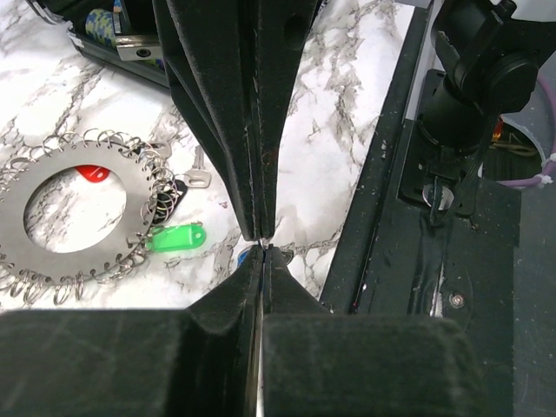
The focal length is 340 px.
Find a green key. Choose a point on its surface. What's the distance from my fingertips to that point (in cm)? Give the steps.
Where the fingertips would meet: at (265, 255), depth ≈ 14.9 cm
Green key: at (188, 236), depth ≈ 28.9 cm
Ahead = object depth - fingertip depth = 28.9 - 14.9 = 14.0 cm
Right of the fingertips ≈ -7.2 cm
Down from the fingertips ≈ 0.2 cm
Total distance = √(ahead² + right² + down²) = √(14.0² + (-7.2)² + 0.2²) = 15.7 cm
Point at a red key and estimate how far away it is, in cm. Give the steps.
Position in the image: (95, 174)
Opposite edges: (78, 171), (107, 176)
Size in pixels = √((107 - 78)² + (176 - 171)²) = 29 px
Actual size ≈ 2.7 cm
Distance = focal length · actual size / size in pixels = 340 · 2.7 / 29 = 31.7 cm
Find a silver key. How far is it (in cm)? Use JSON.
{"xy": [197, 177], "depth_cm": 32.3}
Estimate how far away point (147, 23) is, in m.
0.143
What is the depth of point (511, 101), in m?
0.266
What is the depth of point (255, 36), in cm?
9.7
